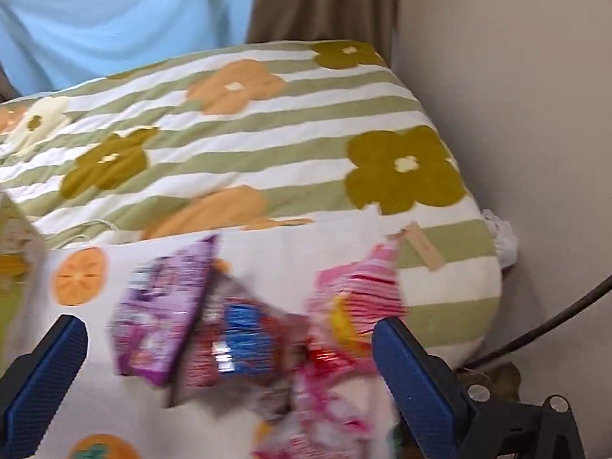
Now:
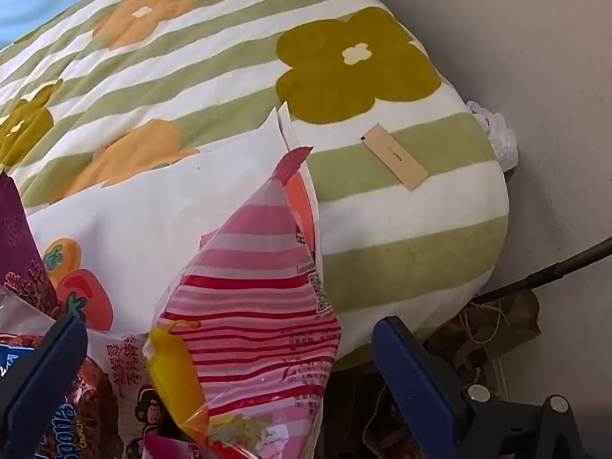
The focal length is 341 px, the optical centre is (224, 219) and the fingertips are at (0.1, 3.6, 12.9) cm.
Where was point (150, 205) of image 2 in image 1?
[286, 247]
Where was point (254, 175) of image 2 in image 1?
[356, 241]
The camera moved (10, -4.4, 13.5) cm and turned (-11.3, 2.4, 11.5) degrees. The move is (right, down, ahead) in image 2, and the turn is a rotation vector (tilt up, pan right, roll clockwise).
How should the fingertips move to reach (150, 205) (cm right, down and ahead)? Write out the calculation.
In image 1: (286, 247)
Lens distortion: small
Corrected for the turn = (286, 247) rotated by (11.3, -2.4, -11.5) degrees = (269, 168)
Shift in x = 269 − 150 = 119 px
Pixels from centre = 269 − 224 = 45 px
Depth = (focal length × move right − pixels from centre × move ahead) ÷ shift = (341 × 10 − 45 × 13.5) ÷ 119 = (3410 − 607.5) ÷ 119 = 2802.5 ÷ 119 = 23.6 cm
Right of the camera = (x − centre x) × depth ÷ focal length = (150 − 224) × 23.6 ÷ 341 = -5.1 cm
Down from the camera = (y − centre y) × depth ÷ focal length = (205 − 219) × 23.6 ÷ 341 = -1.0 cm
Offset = (right, down, depth) − fingertips = (-5.1, -1.0, 23.6) − (0.1, 3.6, 12.9) = (-5.2, -4.6, 10.7) cm
Between the fingers? no
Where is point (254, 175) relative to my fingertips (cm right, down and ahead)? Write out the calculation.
In image 1: (356, 241)
Lens distortion: too large to triangulate
Estimated depth ≈ 21.0 cm
Right of the camera = (x − centre x) × depth ÷ focal length = (254 − 224) × 21.0 ÷ 341 = 1.8 cm
Down from the camera = (y − centre y) × depth ÷ focal length = (175 − 219) × 21.0 ÷ 341 = -2.7 cm
Offset = (right, down, depth) − fingertips = (1.8, -2.7, 21.0) − (0.1, 3.6, 12.9) = (1.7, -6.3, 8.1) cm
Between the fingers? no
